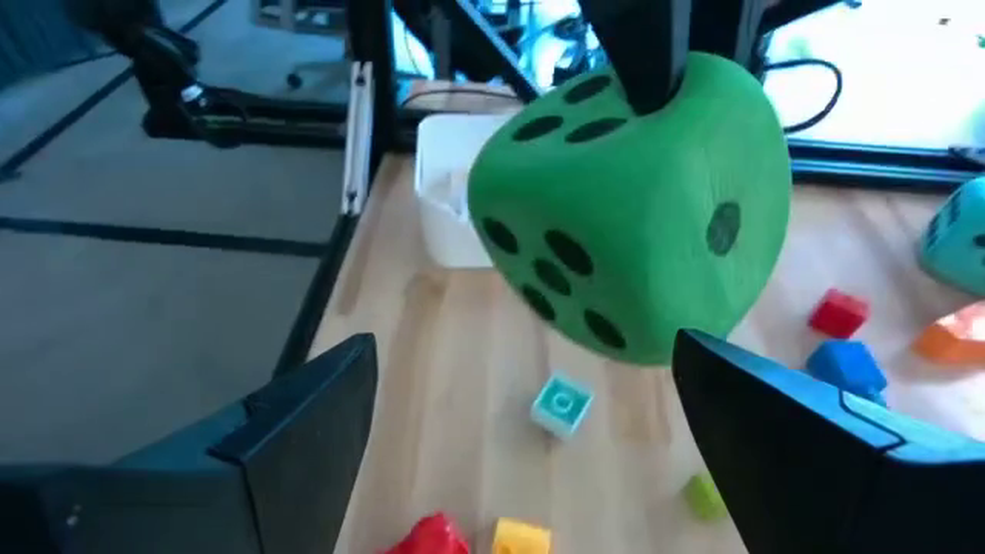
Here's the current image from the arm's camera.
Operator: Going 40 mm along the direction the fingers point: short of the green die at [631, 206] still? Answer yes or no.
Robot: no
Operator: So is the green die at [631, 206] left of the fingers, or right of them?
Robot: right
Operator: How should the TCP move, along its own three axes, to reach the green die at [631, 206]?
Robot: right 25 mm; up 27 mm; forward 30 mm
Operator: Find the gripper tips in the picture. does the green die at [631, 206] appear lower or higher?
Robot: higher
